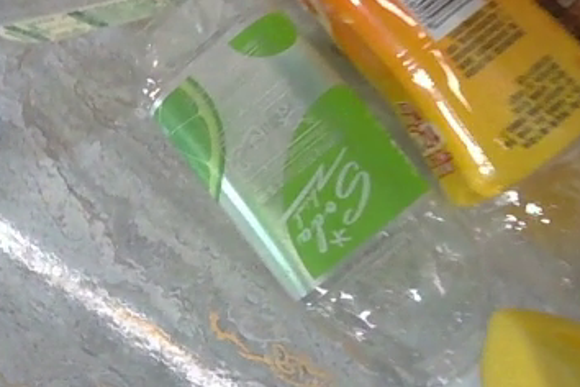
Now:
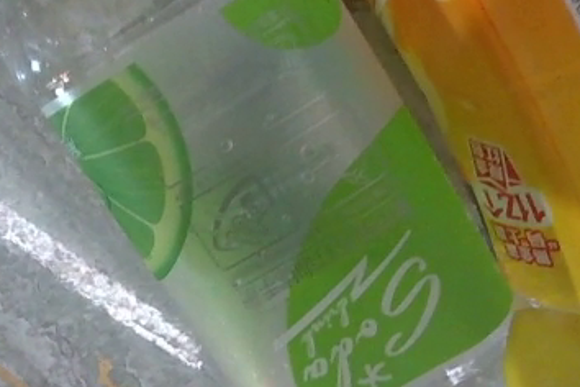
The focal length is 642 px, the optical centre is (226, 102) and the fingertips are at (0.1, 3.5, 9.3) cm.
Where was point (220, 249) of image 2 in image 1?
[242, 167]
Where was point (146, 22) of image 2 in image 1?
[193, 55]
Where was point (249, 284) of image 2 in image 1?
[260, 187]
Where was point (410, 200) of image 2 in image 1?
[343, 131]
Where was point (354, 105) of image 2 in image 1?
[304, 82]
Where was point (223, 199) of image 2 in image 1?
[240, 141]
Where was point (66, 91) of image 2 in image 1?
[158, 97]
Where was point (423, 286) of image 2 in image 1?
[359, 178]
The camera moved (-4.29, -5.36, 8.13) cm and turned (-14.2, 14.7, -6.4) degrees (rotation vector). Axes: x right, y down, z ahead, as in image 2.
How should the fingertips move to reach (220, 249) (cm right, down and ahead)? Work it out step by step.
Match in image 1: (242, 167)
Lens distortion: small
Without the rotation = (242, 167) rotated by (14.2, -14.7, 6.4) degrees = (75, -2)
Disparity in y = -2 - 249 = -251 px
Pixels from centre = -2 - 102 = -104 px
Depth = (focal length * move down - pixels from centre * move ahead) / disparity = (642 * (-5.36) - (-104) * 8.13) / (-251) = (-3441.12 - (-845.52)) / (-251) = -2595.6 / (-251) = 10.3 cm
Right of the camera = (x - centre x) * depth / focal length = (220 - 226) * 10.3 / 642 = -0.1 cm
Down from the camera = (y - centre y) * depth / focal length = (249 - 102) * 10.3 / 642 = 2.4 cm
Offset = (right, down, depth) - fingertips = (-0.1, 2.4, 10.3) - (0.1, 3.5, 9.3) = (-0.2, -1.1, 1.0) cm
Between the fingers? maybe
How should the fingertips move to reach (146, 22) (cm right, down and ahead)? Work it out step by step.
Match in image 1: (193, 55)
Lens distortion: small
Without the rotation = (193, 55) rotated by (14.2, -14.7, 6.4) degrees = (31, -132)
Disparity in y = -132 - 22 = -154 px
Pixels from centre = -132 - 102 = -234 px
Depth = (focal length * move down - pixels from centre * move ahead) / disparity = (642 * (-5.36) - (-234) * 8.13) / (-154) = (-3441.12 - (-1902.42)) / (-154) = -1538.7 / (-154) = 10.0 cm
Right of the camera = (x - centre x) * depth / focal length = (146 - 226) * 10.0 / 642 = -1.2 cm
Down from the camera = (y - centre y) * depth / focal length = (22 - 102) * 10.0 / 642 = -1.2 cm
Offset = (right, down, depth) - fingertips = (-1.2, -1.2, 10.0) - (0.1, 3.5, 9.3) = (-1.3, -4.7, 0.7) cm
Between the fingers? no
